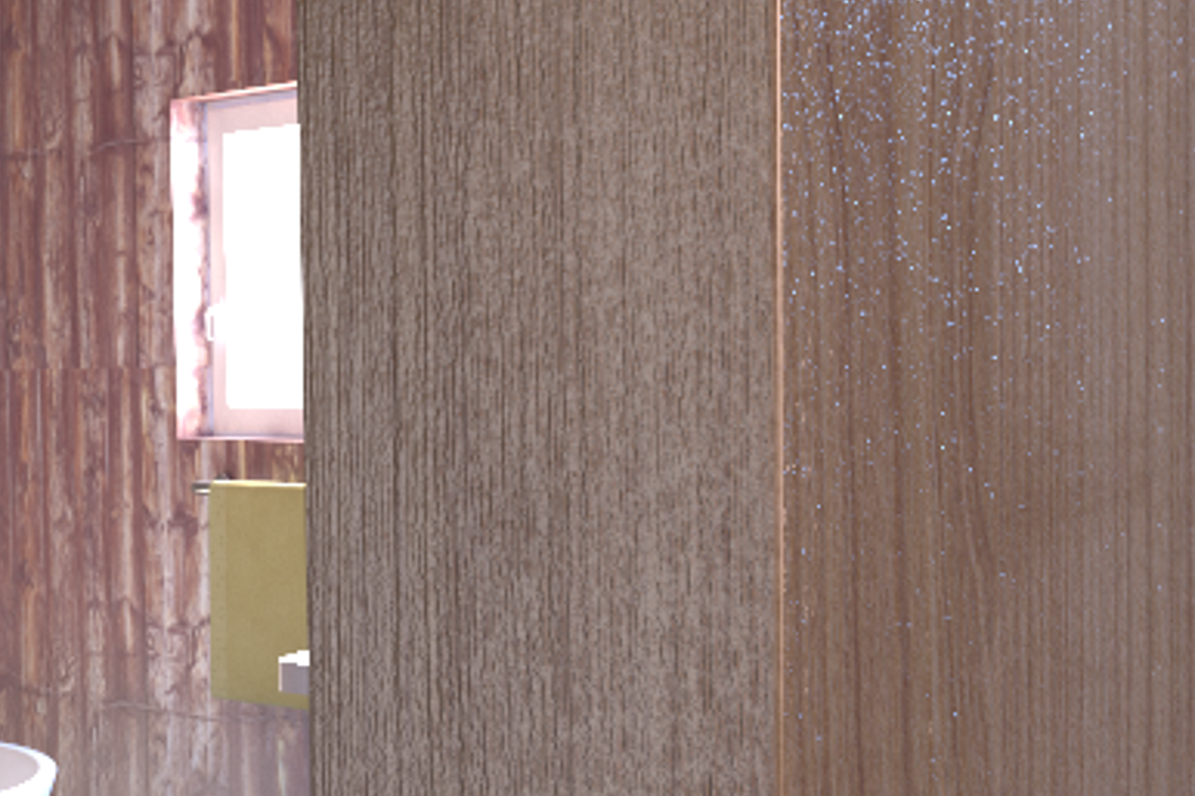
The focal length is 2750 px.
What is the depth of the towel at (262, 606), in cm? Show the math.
Opposite edges: (255, 481), (259, 704)
True span ≈ 35.9 cm
Span in pixels = sqrt((259 - 255)^2 + (704 - 481)^2) = 223 px
Distance = focal length * true span / span in pixels = 2750 * 35.9 / 223 = 442.7 cm
